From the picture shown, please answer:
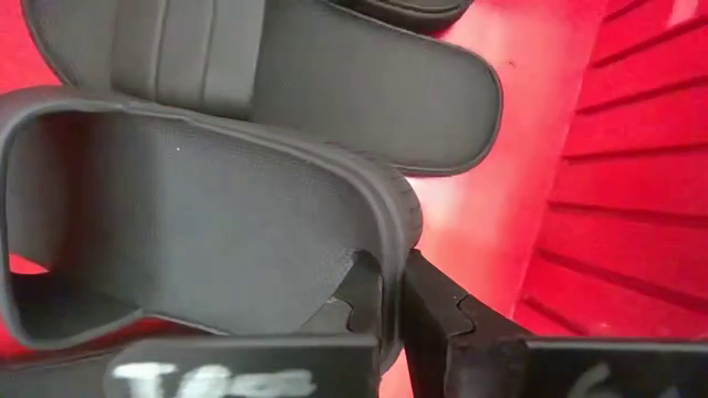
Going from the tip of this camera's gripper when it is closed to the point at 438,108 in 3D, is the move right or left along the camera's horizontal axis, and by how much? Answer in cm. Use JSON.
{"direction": "right", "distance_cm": 3.8}

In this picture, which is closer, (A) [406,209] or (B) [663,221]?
(A) [406,209]

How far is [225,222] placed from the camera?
15.3 cm

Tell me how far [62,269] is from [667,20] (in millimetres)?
334

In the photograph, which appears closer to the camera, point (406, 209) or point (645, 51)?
point (406, 209)

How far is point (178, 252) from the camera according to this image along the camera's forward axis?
163 mm

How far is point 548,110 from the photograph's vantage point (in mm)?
250

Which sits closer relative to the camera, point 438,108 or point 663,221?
point 663,221

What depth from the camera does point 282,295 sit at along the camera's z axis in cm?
15.0

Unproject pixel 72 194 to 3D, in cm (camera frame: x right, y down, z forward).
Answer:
(-12.6, -0.4, 15.7)

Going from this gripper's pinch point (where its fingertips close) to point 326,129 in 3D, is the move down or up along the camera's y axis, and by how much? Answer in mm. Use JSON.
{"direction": "up", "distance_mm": 59}

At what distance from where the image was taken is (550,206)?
0.244 metres

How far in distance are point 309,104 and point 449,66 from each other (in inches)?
3.36

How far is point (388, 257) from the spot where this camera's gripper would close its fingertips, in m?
0.015

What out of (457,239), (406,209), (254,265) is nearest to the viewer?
(406,209)

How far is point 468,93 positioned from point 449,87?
1.2 cm

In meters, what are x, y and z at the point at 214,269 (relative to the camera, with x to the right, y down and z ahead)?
(-0.064, 0.030, 0.161)

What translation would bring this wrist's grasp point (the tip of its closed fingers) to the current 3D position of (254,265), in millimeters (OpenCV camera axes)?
(-54, 9, 44)

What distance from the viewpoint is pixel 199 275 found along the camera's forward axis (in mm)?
164

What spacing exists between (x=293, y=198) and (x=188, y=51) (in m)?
0.092

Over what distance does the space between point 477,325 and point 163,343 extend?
4.9cm

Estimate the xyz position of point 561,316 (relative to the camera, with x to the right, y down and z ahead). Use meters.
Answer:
(0.119, 0.067, 0.206)

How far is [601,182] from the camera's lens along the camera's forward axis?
0.206m

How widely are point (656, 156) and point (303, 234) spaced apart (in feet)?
0.585

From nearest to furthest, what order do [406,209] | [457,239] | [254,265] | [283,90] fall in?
[406,209] < [254,265] < [283,90] < [457,239]

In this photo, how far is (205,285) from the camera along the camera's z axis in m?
0.165

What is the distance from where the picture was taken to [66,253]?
16.4 cm
